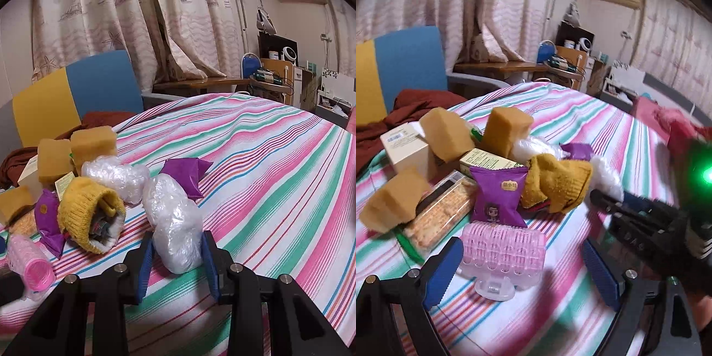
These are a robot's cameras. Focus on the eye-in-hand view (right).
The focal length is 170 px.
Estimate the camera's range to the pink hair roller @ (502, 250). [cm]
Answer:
Maybe 11.1 cm.
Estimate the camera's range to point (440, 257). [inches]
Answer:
It's roughly 3.0 in from the lens.
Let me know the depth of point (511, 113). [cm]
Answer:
The depth is 19.0 cm.
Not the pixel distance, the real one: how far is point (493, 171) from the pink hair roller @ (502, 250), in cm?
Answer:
Roughly 7.7 cm.
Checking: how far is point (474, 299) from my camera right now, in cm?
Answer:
It's roughly 10.2 cm from the lens.
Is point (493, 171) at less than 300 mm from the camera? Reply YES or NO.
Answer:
YES.
